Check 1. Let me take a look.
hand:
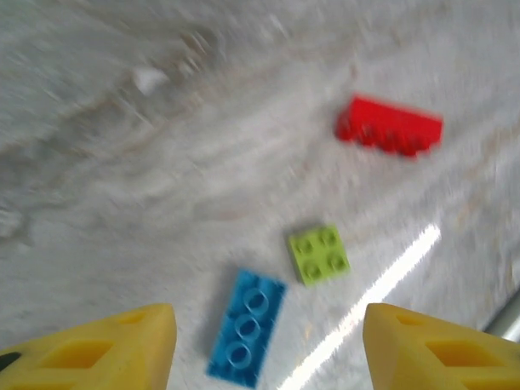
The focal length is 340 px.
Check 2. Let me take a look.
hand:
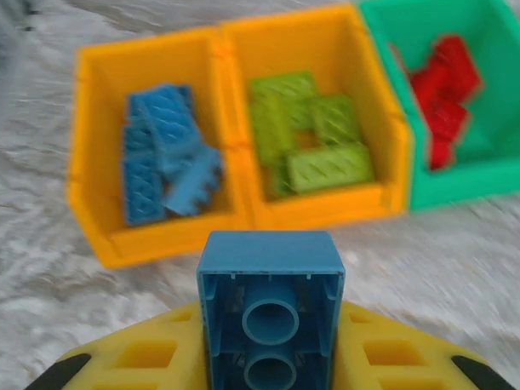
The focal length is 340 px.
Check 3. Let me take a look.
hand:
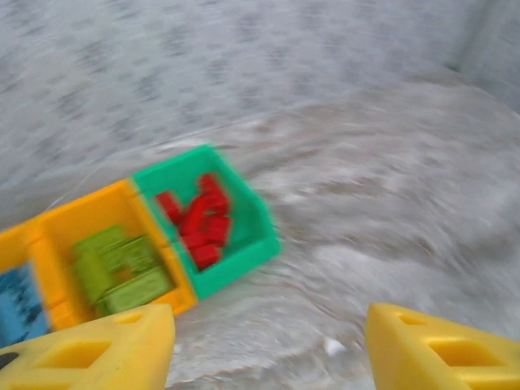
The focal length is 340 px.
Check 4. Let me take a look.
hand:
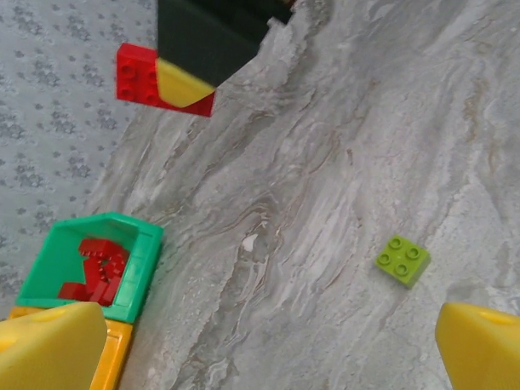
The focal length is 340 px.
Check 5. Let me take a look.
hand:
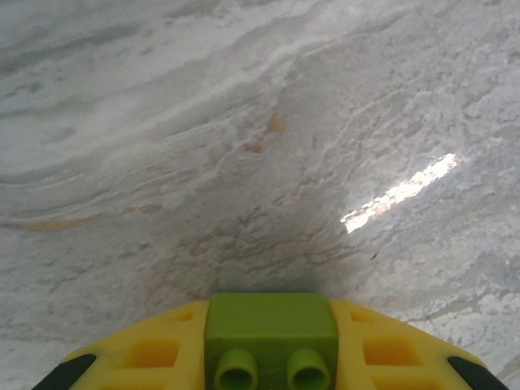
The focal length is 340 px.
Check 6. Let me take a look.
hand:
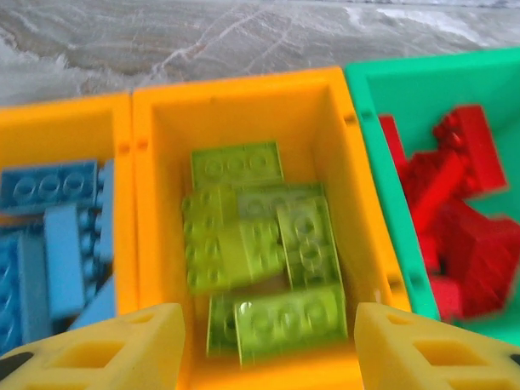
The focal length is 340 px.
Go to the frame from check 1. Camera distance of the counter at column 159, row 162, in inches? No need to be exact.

9

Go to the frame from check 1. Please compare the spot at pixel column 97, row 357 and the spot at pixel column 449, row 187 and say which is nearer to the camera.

spot at pixel column 97, row 357

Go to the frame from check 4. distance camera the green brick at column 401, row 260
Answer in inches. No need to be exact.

11

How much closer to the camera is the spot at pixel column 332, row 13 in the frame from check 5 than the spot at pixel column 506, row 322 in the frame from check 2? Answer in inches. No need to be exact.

7

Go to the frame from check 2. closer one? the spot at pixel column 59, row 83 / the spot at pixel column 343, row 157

spot at pixel column 343, row 157

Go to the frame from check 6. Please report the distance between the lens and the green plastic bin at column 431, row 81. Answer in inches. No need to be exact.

8

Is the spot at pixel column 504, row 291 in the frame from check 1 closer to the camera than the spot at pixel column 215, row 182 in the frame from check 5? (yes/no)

No

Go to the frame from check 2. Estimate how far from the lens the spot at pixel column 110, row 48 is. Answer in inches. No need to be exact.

11

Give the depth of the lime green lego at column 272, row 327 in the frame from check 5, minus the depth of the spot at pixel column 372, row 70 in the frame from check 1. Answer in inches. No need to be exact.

-7

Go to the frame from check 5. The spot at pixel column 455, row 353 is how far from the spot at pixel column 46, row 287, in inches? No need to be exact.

4

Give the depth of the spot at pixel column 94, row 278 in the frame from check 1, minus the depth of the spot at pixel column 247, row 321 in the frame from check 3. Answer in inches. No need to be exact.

-7

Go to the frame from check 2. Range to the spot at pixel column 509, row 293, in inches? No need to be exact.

10

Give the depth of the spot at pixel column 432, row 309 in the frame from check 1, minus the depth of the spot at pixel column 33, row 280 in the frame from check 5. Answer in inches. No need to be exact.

6

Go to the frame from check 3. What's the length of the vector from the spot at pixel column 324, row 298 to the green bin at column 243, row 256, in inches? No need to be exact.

5

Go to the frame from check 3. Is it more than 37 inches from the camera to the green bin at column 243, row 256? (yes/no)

No

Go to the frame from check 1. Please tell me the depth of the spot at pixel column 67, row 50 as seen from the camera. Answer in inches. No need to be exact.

9

